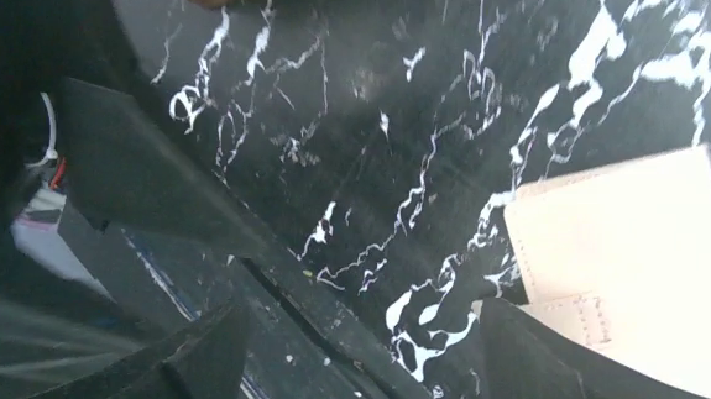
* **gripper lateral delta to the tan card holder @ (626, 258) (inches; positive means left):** -4.4
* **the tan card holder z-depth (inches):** 8.5
